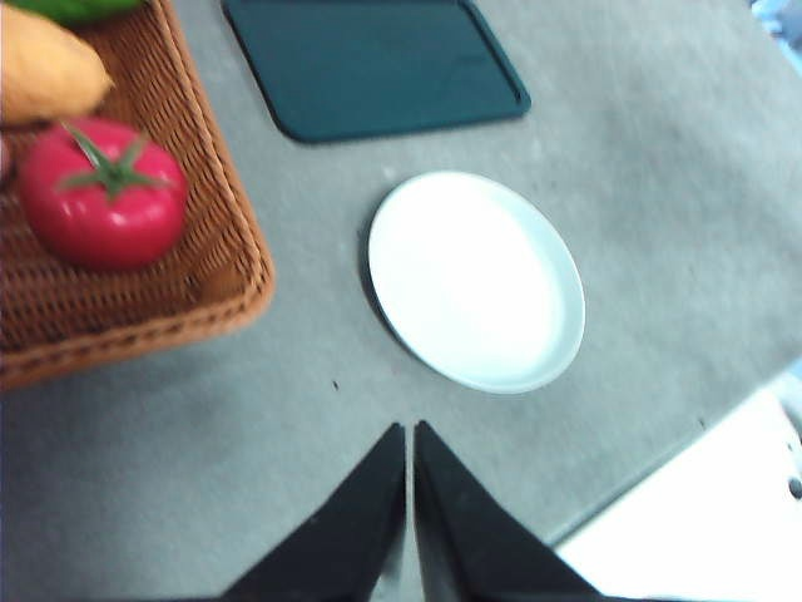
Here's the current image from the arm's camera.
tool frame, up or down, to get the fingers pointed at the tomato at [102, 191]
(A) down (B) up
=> B
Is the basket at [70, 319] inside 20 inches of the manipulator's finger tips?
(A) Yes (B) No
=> A
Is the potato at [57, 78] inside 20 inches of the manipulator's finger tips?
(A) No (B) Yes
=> B
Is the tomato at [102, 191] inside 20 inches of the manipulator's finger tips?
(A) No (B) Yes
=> B
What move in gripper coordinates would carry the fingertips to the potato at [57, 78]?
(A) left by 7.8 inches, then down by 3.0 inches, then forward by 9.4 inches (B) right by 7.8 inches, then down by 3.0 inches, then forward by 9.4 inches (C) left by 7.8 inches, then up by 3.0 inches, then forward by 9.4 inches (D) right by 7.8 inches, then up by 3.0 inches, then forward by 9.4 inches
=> C
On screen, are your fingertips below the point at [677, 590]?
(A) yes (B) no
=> B
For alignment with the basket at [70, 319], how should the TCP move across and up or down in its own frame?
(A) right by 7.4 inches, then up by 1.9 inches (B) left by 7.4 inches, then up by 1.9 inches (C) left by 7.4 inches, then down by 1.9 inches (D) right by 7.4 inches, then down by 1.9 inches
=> C
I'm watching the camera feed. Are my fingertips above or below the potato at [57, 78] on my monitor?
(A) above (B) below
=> B
